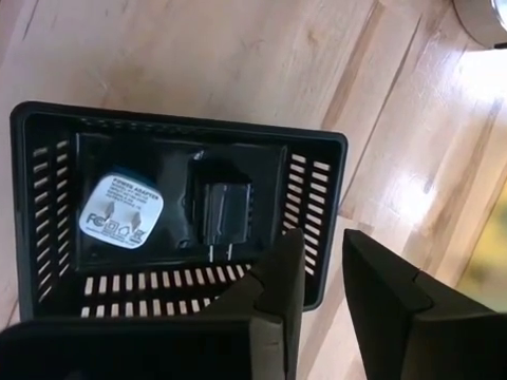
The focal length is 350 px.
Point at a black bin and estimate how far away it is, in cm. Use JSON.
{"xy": [86, 279], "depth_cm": 20.1}
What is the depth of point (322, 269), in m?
0.219
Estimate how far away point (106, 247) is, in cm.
20.6
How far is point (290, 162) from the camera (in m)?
0.240
